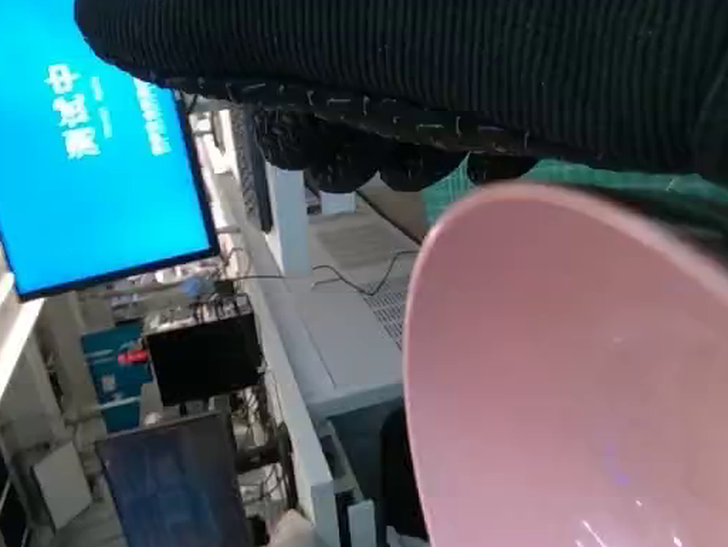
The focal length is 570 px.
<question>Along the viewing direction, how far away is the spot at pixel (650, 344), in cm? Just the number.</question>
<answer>12.6</answer>
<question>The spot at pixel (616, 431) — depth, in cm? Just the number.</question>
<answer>14.2</answer>
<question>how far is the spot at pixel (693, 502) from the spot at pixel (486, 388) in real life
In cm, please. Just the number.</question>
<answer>5.2</answer>
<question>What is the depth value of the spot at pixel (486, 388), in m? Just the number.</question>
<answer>0.143</answer>
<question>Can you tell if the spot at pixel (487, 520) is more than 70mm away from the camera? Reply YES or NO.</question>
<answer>YES.</answer>
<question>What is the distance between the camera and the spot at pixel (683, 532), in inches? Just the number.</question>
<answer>5.5</answer>
